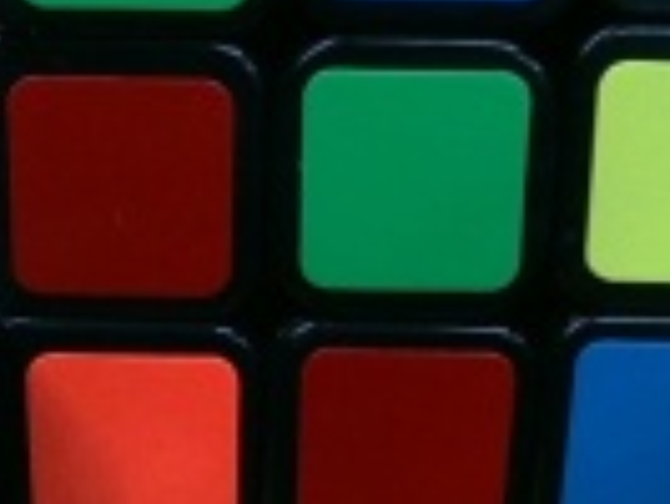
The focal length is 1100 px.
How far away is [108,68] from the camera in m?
0.075

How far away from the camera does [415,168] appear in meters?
0.078

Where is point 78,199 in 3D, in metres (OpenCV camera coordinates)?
(-0.019, -0.004, 0.078)

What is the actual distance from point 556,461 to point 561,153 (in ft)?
0.075

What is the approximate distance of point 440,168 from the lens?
78mm

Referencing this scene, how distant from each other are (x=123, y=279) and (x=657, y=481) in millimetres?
43

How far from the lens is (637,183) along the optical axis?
0.079 metres

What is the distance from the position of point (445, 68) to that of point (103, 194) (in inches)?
1.01

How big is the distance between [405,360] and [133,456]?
2.2cm

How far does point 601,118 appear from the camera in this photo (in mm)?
78

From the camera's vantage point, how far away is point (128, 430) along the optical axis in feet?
0.266

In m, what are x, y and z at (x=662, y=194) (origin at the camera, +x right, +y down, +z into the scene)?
(0.023, -0.004, 0.080)

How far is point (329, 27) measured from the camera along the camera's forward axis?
0.250 ft

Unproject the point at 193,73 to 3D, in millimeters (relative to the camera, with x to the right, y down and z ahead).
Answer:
(-10, -12, 75)

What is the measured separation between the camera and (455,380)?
8.1cm

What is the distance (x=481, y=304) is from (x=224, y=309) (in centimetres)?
1.9

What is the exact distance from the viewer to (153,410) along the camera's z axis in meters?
0.081

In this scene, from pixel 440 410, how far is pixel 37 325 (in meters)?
0.030
